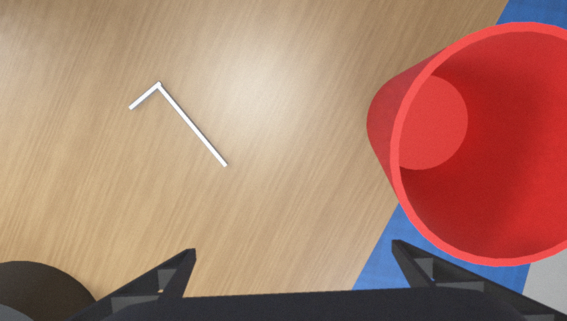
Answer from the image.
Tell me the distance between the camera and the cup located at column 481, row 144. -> 9.5 inches
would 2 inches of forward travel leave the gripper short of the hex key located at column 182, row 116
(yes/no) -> Yes
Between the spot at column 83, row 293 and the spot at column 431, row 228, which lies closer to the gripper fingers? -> The spot at column 431, row 228
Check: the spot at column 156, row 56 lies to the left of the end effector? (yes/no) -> Yes
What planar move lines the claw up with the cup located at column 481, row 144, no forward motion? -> Right by 4.1 inches / up by 0.7 inches
